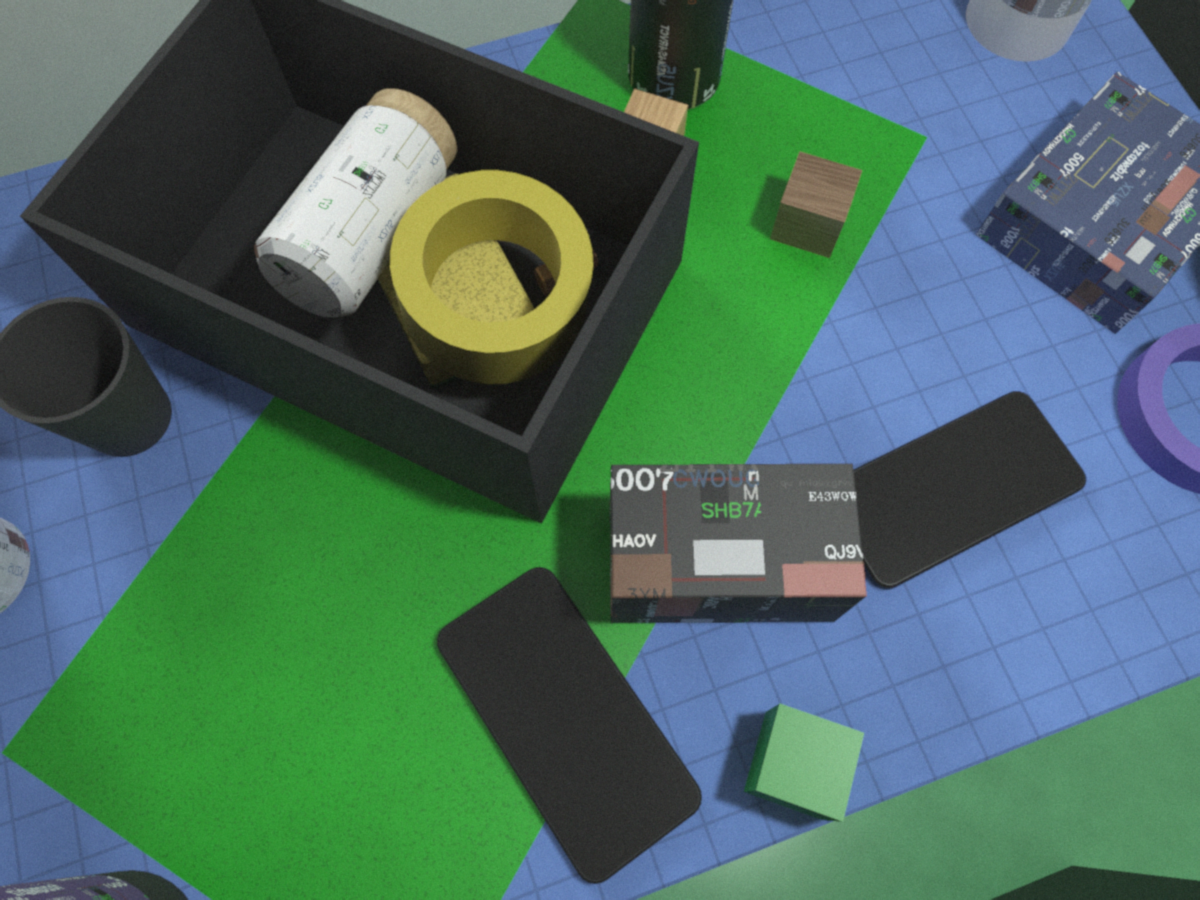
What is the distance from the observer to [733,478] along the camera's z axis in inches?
19.54

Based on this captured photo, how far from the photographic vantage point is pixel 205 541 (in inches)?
22.01

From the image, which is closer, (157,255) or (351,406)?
(351,406)

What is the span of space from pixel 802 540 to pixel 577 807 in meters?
0.183

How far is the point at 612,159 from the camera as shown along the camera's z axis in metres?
0.553

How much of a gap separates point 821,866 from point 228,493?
1008 mm

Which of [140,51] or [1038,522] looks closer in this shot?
[1038,522]

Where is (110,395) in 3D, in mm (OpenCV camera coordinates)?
(-260, -29, 505)

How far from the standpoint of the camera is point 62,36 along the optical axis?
2.693 feet

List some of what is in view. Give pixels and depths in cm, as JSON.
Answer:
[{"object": "box", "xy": [1106, 204], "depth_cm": 58.6}, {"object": "cup", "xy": [75, 370], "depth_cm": 56.5}]

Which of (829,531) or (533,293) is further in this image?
(533,293)

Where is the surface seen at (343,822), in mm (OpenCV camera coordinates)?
(-136, 198, 505)

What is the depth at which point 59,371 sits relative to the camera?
0.556m

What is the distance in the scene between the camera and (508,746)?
51.0 centimetres

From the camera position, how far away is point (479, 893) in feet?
1.616

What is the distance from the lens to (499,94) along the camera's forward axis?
0.548 m

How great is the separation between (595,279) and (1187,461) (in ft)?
1.211

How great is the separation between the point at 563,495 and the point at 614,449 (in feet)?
0.139
